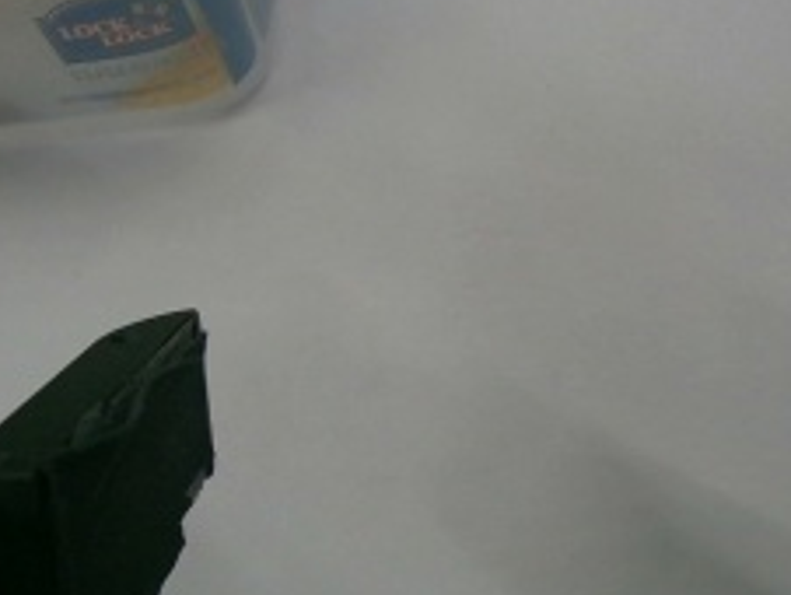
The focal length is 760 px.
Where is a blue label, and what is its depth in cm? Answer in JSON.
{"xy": [127, 33], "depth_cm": 16.5}
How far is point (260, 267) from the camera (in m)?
0.17
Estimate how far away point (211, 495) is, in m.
0.14
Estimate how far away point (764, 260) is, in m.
0.15
